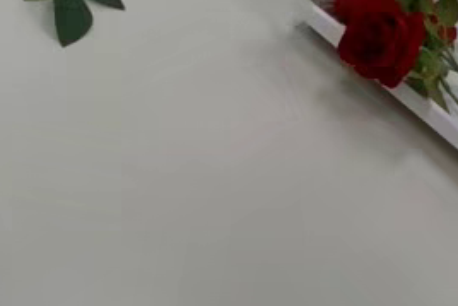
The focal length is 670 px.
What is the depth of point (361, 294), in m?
0.536
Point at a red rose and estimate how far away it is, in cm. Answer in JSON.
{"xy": [388, 43], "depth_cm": 68.8}
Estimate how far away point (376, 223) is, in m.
0.610
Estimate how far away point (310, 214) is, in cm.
57.3
